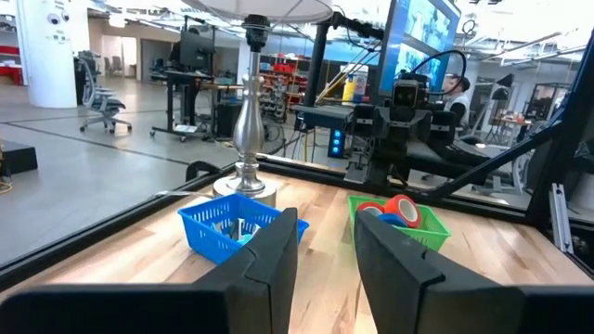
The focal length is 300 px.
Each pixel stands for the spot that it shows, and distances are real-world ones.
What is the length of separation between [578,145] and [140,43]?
503.6 centimetres

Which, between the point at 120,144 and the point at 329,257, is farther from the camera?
the point at 120,144

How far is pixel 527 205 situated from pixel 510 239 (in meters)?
0.195

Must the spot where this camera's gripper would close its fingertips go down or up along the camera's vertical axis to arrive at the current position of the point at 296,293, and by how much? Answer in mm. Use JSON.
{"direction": "down", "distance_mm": 120}

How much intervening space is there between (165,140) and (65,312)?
3967mm

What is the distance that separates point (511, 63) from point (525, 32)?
35.2cm

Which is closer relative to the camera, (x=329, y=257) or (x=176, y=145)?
(x=329, y=257)

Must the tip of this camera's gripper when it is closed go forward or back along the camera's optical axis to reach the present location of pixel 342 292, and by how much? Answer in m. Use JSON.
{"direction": "forward", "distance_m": 0.235}

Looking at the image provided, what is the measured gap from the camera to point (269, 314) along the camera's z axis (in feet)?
0.198

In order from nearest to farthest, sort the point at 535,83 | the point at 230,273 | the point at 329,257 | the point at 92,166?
the point at 230,273
the point at 329,257
the point at 92,166
the point at 535,83

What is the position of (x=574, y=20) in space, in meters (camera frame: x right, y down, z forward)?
(3.013, -1.632, 3.262)

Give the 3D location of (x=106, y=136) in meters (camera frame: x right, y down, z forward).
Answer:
(-2.290, -0.394, 3.536)

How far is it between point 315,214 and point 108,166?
111.94 inches

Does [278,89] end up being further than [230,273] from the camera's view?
Yes

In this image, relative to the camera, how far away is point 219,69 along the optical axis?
3.861 m

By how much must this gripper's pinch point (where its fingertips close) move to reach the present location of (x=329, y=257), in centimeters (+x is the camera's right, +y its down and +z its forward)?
(3.0, 10.0, 29.9)

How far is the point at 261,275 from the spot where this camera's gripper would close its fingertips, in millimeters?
51

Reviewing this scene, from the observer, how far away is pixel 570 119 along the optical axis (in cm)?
61.6

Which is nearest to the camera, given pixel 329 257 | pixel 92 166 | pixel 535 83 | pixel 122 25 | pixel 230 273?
pixel 230 273

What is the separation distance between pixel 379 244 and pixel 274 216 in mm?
381

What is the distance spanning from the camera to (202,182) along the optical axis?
0.606 metres

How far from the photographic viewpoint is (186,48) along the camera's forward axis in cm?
338.7

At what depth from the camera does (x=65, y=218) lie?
1.859 m

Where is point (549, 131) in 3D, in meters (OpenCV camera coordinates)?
(0.535, -0.083, 0.635)

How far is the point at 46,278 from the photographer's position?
32.5 centimetres

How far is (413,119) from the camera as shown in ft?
1.893

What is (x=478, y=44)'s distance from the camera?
3.557m
